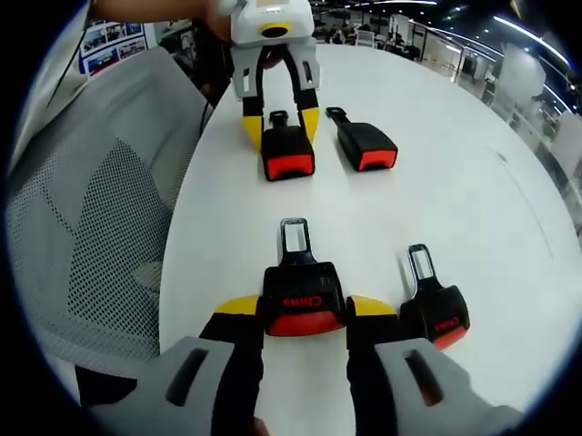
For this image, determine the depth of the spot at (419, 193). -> About 184 mm from the camera.
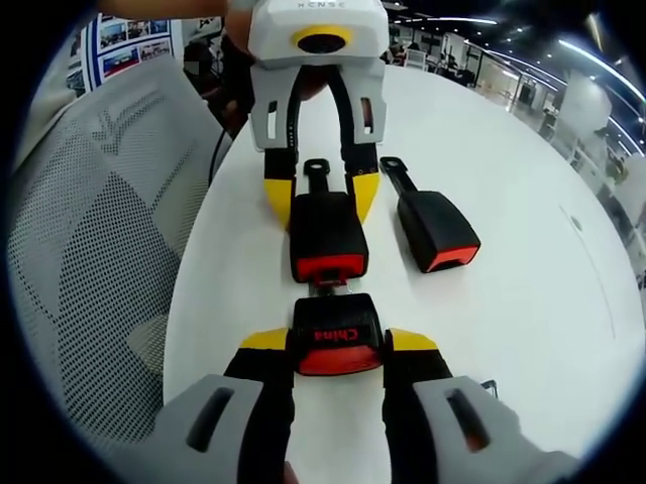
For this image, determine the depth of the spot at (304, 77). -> About 122 mm from the camera.
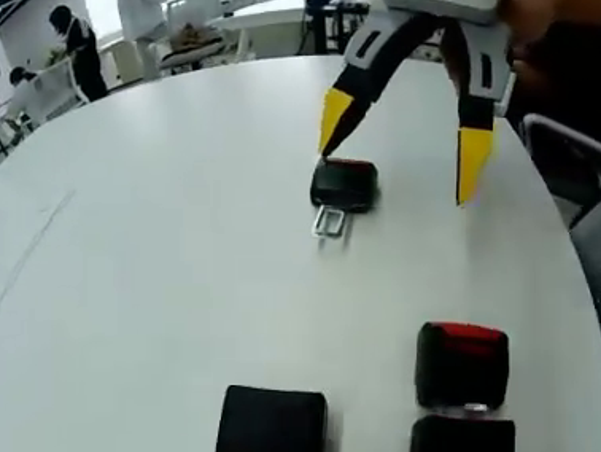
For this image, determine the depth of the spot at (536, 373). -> About 156 mm from the camera.
